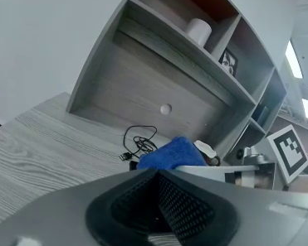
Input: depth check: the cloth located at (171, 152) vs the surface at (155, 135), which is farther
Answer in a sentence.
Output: Of the cloth located at (171, 152) and the surface at (155, 135), the one sitting further away is the surface at (155, 135).
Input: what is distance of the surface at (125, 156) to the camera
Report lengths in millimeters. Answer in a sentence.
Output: The distance from the camera to the surface at (125, 156) is 279 mm.
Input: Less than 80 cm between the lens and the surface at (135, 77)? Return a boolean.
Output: True
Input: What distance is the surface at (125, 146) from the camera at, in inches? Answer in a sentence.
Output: Measured from the camera, the surface at (125, 146) is 12.7 in away.
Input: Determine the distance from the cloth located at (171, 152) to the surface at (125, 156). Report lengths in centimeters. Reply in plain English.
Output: Straight-line distance, the cloth located at (171, 152) to the surface at (125, 156): 13.7 cm.
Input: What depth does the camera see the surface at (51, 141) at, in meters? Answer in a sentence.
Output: The range from the camera to the surface at (51, 141) is 0.196 m.
